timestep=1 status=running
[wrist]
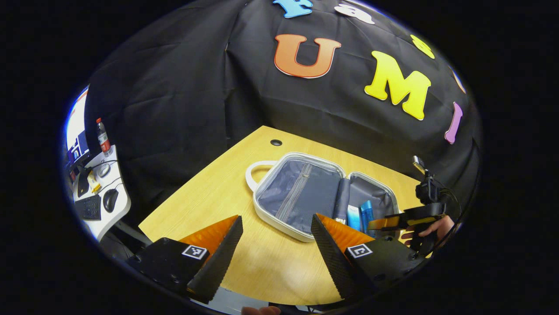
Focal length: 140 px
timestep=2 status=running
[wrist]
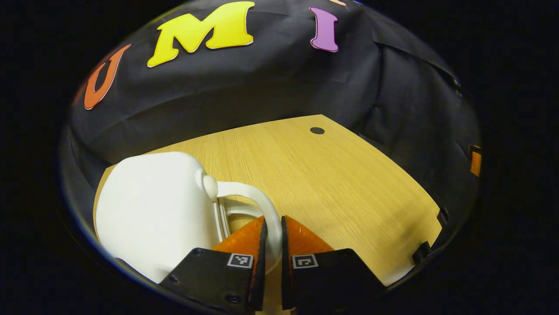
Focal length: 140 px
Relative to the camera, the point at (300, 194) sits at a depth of two hundred sixty-five millimetres.
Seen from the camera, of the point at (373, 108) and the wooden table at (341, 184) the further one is the point at (373, 108).
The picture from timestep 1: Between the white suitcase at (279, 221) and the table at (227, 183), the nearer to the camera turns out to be the white suitcase.
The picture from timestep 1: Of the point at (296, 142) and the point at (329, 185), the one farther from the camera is the point at (296, 142).
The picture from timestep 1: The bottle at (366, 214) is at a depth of three hundred six millimetres.
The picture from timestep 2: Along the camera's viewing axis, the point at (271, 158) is three hundred fifty-one millimetres out.
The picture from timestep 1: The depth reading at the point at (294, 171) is three hundred seventy-eight millimetres.
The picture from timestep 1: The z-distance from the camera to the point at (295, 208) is two hundred eighty-one millimetres.
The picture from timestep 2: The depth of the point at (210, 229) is one hundred thirteen millimetres.
